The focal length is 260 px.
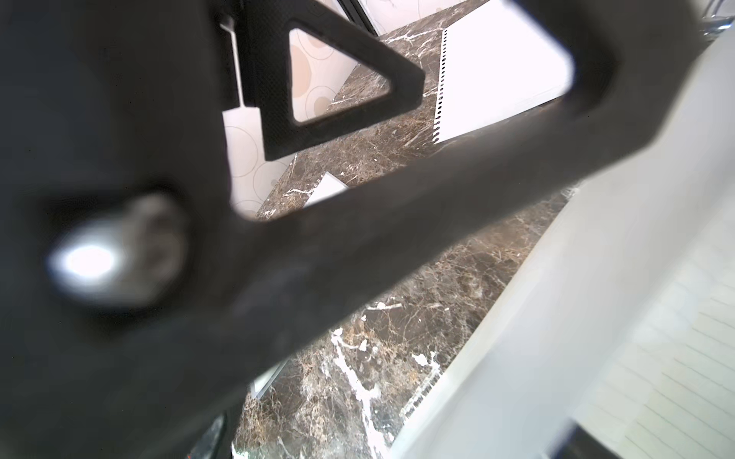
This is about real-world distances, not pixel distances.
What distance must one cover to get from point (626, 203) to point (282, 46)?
0.747ft

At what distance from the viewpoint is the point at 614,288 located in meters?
0.16

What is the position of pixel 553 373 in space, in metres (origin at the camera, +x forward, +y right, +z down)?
(0.156, 0.115, 0.083)

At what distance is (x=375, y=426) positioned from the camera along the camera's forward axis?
8.20 inches

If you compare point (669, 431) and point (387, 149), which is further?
point (387, 149)

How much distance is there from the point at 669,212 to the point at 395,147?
0.28m

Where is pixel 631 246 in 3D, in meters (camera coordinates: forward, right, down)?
(0.161, 0.168, 0.011)

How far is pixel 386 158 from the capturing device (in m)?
0.37

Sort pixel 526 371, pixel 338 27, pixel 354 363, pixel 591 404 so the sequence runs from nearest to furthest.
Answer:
pixel 338 27
pixel 591 404
pixel 526 371
pixel 354 363

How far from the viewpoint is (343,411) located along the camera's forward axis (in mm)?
232

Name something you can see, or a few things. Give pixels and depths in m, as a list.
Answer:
- lined page [655, 357]: 0.135 m

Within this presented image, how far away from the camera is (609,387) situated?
5.51 inches

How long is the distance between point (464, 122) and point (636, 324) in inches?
9.28

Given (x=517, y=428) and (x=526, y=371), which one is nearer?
(x=517, y=428)

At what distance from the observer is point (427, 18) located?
1.651 ft

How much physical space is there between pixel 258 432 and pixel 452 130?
1.294ft

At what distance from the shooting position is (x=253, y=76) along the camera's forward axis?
0.353 ft

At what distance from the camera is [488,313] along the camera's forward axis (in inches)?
7.59
